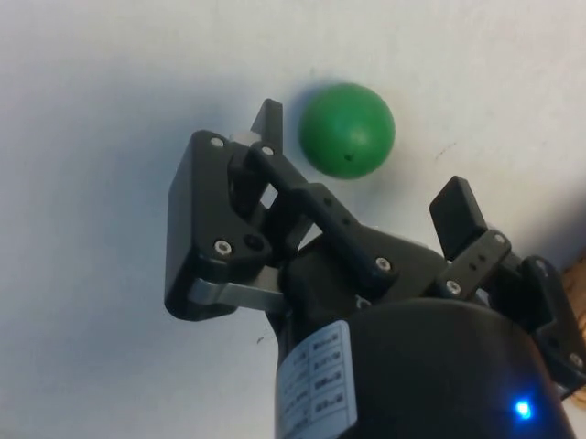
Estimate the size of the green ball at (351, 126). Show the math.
True span ≈ 4.2 cm
Edges: (313, 165), (381, 98)
Span in pixels = sqrt((381 - 313)^2 + (165 - 98)^2) = 95 px
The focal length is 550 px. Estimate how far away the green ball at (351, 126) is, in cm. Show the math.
Depth = focal length * true span / span in pixels = 550 * 4.2 / 95 = 24.3 cm
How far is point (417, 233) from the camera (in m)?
0.325
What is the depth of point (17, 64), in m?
0.258
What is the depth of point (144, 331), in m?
0.369
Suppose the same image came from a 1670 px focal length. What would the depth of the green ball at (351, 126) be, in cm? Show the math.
Depth = focal length * true span / span in pixels = 1670 * 4.2 / 95 = 73.8 cm
